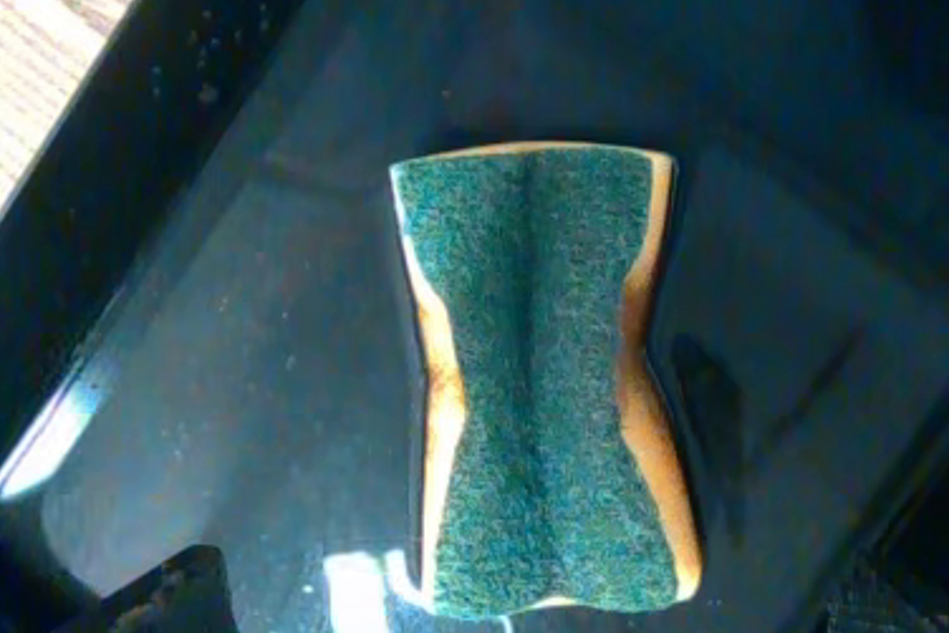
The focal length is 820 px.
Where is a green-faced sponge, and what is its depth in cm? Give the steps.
Position in the image: (548, 382)
Edge pixels: (530, 145), (562, 603)
Apparent span = sqrt((562 - 530)^2 + (603 - 145)^2) = 459 px
Physical span ≈ 8.6 cm
Distance from the camera = focal length * physical span / apparent span = 820 * 8.6 / 459 = 15.4 cm
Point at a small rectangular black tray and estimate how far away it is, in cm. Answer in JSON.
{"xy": [23, 356], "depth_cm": 17.7}
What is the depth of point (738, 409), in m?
0.180
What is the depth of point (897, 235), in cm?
17.6
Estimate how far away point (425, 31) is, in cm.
18.4
